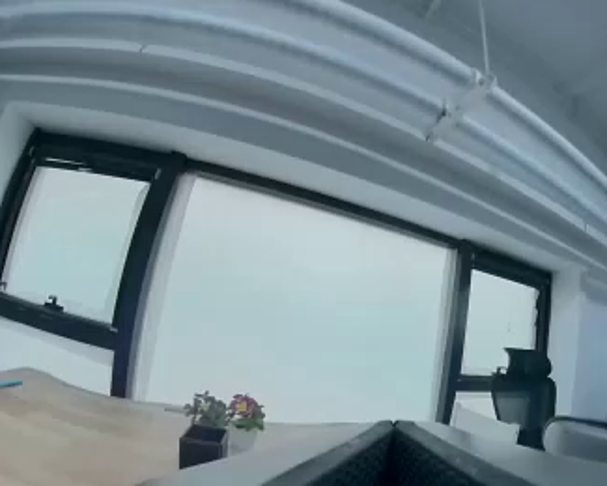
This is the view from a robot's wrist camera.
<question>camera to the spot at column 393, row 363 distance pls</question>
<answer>136.2 centimetres</answer>
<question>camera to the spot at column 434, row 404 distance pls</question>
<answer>130.4 centimetres</answer>
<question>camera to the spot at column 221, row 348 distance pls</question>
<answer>129.0 centimetres</answer>
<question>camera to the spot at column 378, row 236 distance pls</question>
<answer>154.1 centimetres</answer>
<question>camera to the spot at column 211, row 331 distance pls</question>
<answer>130.5 centimetres</answer>
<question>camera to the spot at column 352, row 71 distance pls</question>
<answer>96.4 centimetres</answer>
